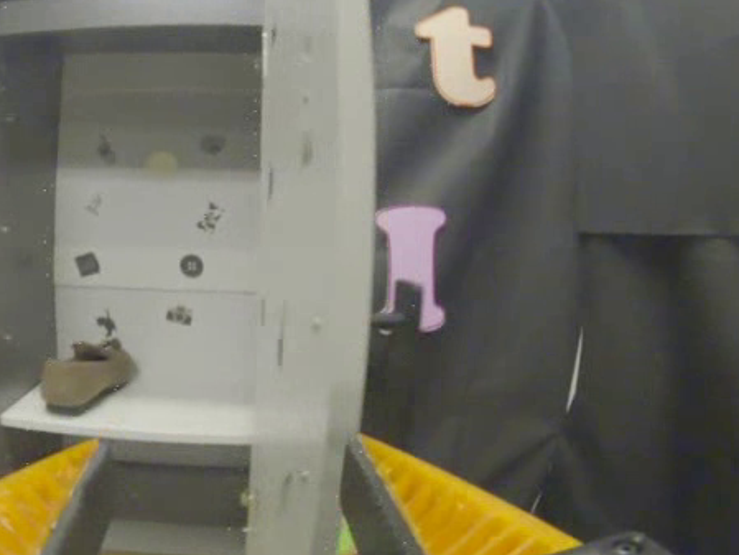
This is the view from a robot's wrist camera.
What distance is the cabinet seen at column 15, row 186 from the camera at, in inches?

Maybe 22 in.

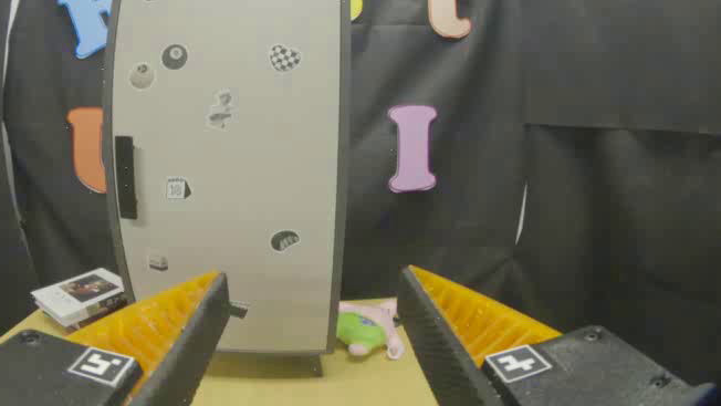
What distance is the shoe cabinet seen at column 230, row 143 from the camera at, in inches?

Maybe 18 in.

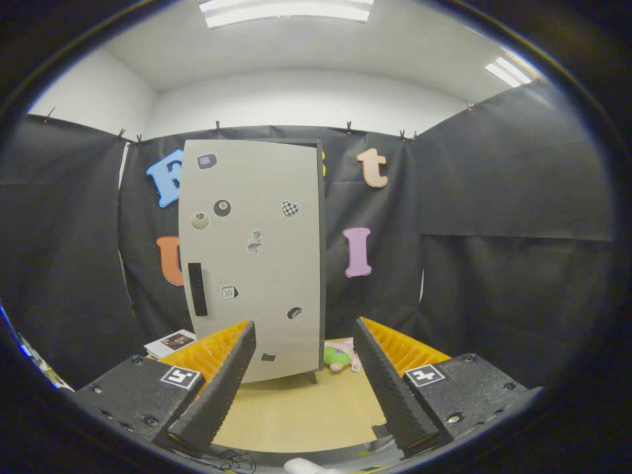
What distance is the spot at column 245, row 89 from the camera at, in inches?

Maybe 41 in.

